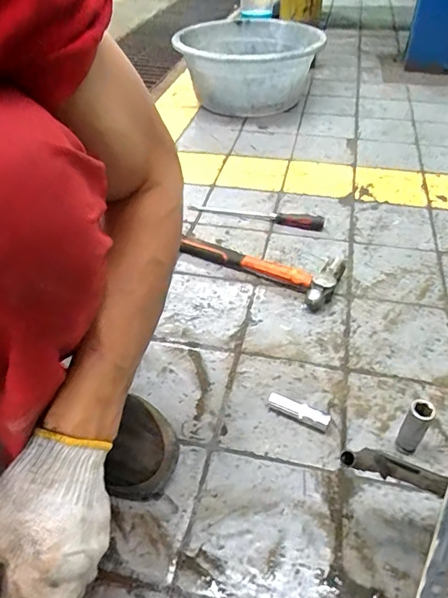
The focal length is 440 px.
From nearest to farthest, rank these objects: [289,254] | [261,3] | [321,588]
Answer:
[321,588], [289,254], [261,3]

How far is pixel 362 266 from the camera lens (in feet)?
2.585

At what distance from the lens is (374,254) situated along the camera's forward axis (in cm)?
81.3

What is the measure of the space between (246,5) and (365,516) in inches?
67.64

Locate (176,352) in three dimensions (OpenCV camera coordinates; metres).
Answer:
(-0.071, 0.079, 0.654)

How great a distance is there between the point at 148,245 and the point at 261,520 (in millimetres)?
320

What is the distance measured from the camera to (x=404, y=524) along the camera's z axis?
1.544 ft

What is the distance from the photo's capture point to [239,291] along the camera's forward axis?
735mm

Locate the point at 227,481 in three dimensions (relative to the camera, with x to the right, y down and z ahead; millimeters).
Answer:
(4, 210, 508)

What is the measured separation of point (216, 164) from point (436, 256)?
56.7 cm

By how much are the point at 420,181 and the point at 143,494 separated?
34.68 inches

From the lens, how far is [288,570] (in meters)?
0.442

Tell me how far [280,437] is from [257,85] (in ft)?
3.315

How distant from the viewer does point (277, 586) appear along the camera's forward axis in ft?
1.415

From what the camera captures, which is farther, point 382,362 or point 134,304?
point 382,362

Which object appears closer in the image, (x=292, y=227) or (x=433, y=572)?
(x=433, y=572)

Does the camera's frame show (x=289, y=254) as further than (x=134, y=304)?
Yes

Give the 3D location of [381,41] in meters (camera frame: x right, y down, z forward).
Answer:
(0.687, -1.122, 1.935)

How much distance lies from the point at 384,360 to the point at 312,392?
4.80 inches

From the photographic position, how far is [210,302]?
2.372 ft

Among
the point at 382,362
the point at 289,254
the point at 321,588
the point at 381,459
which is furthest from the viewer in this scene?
the point at 289,254

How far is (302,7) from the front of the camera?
1.426 m

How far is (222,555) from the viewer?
45.2cm
